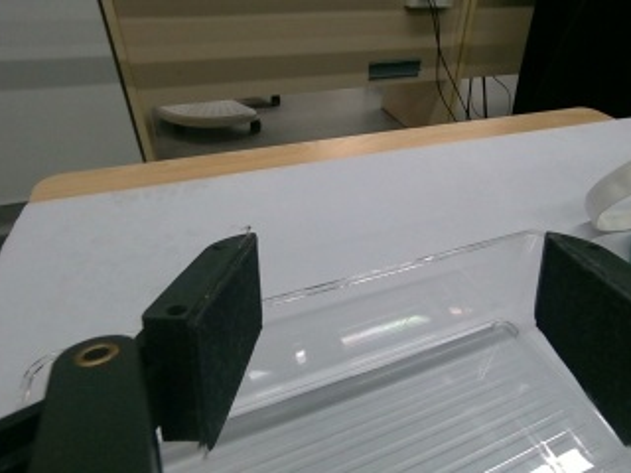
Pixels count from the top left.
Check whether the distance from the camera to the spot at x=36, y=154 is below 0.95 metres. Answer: No
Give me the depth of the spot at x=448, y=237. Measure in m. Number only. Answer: 0.361
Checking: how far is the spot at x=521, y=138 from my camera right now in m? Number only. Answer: 0.521
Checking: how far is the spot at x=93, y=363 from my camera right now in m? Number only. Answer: 0.066
